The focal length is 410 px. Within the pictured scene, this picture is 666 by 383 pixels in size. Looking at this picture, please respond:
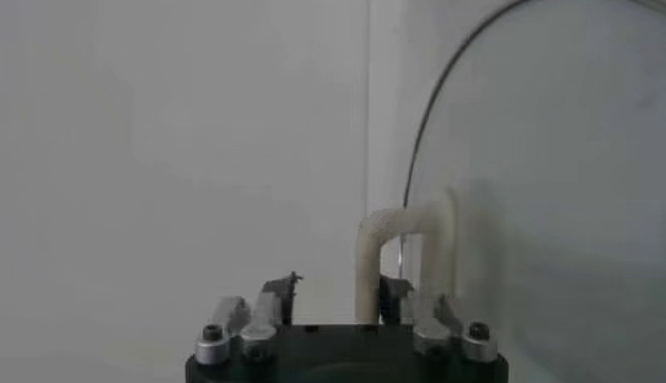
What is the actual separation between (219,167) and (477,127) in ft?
1.113

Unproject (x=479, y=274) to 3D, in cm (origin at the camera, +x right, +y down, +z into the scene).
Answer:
(8.1, 4.6, 22.7)

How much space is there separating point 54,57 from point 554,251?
0.540 meters

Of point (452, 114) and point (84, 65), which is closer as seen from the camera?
point (452, 114)

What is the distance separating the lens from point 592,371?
0.472ft

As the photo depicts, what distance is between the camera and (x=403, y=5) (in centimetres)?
36.9

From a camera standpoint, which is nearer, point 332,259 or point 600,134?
point 600,134

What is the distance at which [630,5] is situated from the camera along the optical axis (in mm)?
138

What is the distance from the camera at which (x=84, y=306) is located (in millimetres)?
459

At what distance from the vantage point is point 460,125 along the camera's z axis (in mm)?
259

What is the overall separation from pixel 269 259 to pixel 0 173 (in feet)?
1.074

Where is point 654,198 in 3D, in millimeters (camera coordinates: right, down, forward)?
(95, 2, 124)

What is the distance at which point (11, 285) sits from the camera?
0.444 meters

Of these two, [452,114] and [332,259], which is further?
[332,259]

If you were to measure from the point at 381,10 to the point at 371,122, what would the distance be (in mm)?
123

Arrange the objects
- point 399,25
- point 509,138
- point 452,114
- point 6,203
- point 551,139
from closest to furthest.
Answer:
point 551,139 → point 509,138 → point 452,114 → point 399,25 → point 6,203

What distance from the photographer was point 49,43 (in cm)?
45.6

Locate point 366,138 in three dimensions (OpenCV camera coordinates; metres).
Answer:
(0.041, -0.067, 0.508)

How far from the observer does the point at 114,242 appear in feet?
1.533

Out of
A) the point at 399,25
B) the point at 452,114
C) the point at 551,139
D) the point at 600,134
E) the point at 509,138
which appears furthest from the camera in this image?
the point at 399,25

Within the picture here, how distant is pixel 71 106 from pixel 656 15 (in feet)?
1.730

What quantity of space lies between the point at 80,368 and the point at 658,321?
544mm

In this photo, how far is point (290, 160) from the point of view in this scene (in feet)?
1.670
